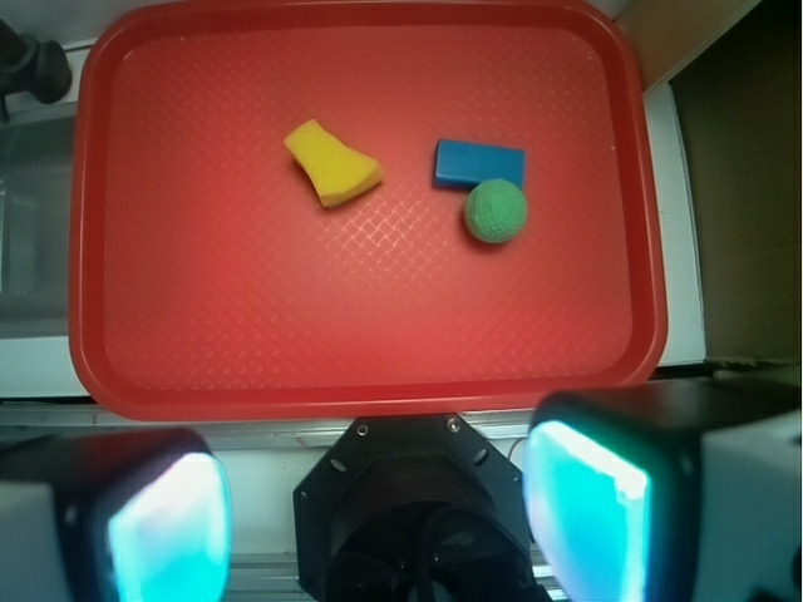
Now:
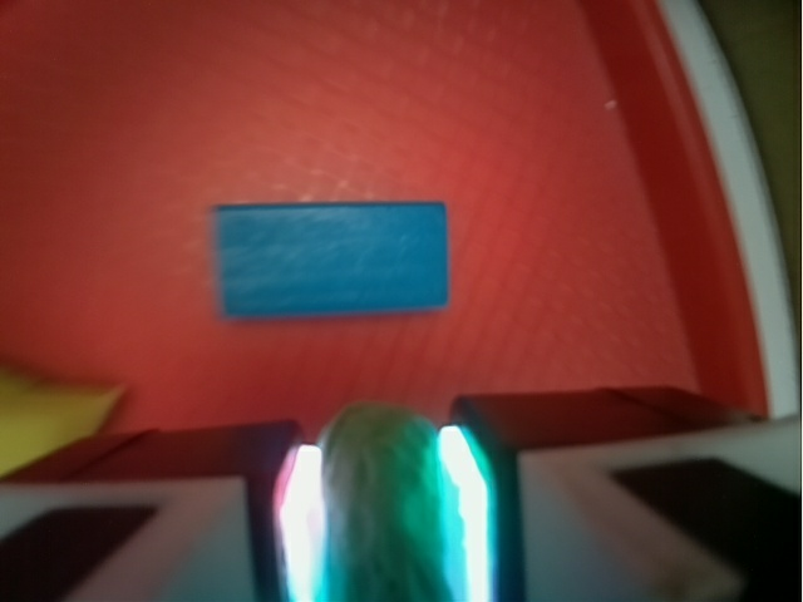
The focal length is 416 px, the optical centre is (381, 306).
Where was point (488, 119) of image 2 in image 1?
[556, 141]
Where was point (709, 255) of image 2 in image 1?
[645, 223]
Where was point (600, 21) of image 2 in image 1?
[615, 116]
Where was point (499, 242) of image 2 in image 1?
[547, 191]
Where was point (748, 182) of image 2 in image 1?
[684, 210]
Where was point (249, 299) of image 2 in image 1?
[445, 170]
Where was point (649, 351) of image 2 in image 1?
[609, 267]
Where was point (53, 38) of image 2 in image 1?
[398, 59]
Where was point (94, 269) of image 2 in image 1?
[384, 146]
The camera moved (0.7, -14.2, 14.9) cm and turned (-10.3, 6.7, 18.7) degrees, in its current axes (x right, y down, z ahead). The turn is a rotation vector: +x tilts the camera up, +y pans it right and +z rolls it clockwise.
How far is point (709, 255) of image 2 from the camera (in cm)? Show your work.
In image 1: (645, 223)
Lens distortion: too large to triangulate
Estimated depth ≈ 12.9 cm
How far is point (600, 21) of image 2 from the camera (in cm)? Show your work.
In image 1: (615, 116)
Lens distortion: too large to triangulate
Estimated depth ≈ 12.3 cm
